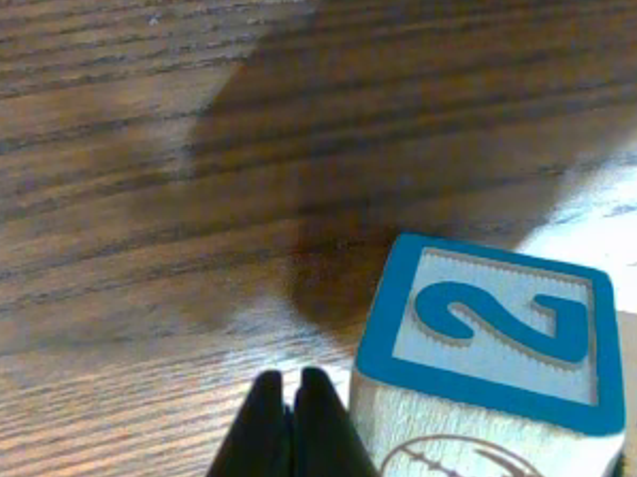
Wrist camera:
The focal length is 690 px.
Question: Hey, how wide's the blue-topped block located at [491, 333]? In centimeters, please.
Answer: 3.0

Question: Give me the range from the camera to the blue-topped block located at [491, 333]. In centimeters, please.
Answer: 8.4

